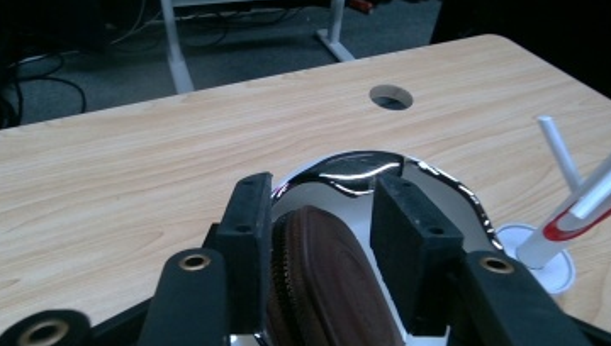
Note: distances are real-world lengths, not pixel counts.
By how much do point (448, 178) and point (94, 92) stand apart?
1.627 meters

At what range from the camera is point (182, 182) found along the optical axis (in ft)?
1.032

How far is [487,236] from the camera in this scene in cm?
18.9

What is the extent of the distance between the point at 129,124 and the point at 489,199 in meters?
0.346

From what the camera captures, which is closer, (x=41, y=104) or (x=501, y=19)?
(x=501, y=19)

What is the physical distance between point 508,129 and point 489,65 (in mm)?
136

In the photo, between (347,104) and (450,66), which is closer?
(347,104)

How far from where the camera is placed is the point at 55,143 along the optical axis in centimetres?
33.3

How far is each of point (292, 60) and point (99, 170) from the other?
1.569m

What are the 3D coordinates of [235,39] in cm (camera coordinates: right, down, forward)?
(-35.9, -67.6, 187.3)

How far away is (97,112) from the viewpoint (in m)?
0.369

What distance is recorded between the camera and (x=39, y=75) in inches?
59.88

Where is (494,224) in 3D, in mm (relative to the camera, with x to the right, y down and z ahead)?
(157, 43, 312)

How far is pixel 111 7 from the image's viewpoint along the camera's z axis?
1.649m

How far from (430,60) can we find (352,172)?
387mm

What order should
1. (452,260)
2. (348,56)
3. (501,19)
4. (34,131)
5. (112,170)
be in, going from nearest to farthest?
1. (452,260)
2. (112,170)
3. (34,131)
4. (501,19)
5. (348,56)

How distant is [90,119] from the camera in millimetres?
360

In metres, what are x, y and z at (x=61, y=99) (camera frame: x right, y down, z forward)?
(-0.974, -0.296, 1.426)

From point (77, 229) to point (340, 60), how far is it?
1.677m

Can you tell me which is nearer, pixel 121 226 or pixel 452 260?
pixel 452 260

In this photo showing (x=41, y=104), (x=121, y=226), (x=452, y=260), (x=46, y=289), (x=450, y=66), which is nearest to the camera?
(x=452, y=260)

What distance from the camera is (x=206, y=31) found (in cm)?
191.3

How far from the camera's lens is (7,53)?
1.456m
